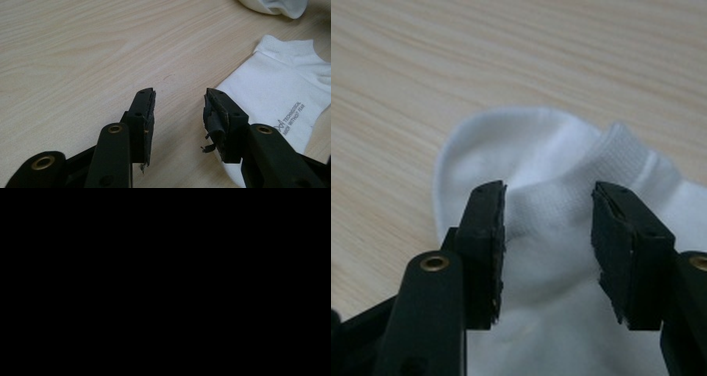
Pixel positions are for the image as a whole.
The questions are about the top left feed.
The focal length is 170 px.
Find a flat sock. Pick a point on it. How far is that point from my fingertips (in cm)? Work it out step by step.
Where the fingertips would meet: at (179, 105), depth ≈ 11.4 cm
Flat sock: at (281, 94), depth ≈ 15.9 cm
Forward = object depth − fingertip depth = 15.9 − 11.4 = 4.5 cm
Right of the fingertips ≈ 10.0 cm
Down from the fingertips ≈ -0.7 cm
Straight-line distance = √(forward² + right² + down²) = √(4.5² + 10.0² + (-0.7)²) = 11.0 cm
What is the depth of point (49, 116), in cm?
12.8
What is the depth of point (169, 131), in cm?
13.3
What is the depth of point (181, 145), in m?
0.129
